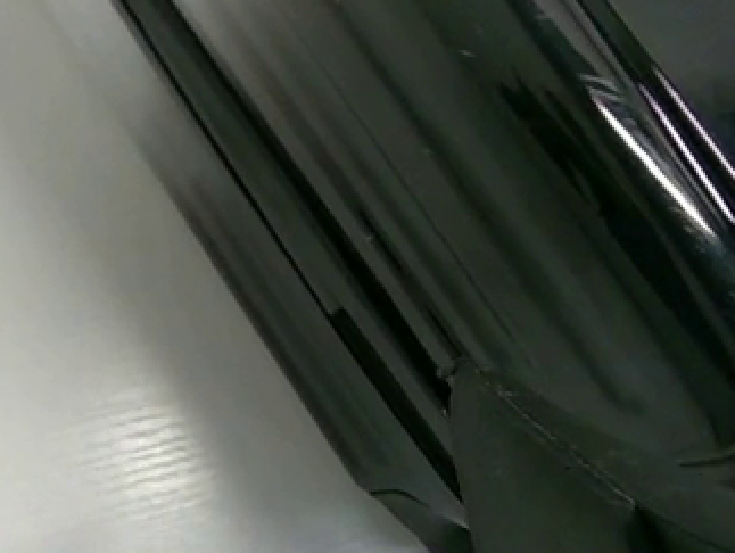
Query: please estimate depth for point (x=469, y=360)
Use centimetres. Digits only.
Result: 24.6
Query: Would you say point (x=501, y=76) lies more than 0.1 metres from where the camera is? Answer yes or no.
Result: Yes
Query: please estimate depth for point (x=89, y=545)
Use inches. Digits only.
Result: 13.3
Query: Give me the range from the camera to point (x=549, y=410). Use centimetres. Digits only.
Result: 12.1
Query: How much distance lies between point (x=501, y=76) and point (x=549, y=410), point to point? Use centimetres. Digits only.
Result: 9.5
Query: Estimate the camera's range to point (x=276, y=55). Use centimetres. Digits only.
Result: 24.1
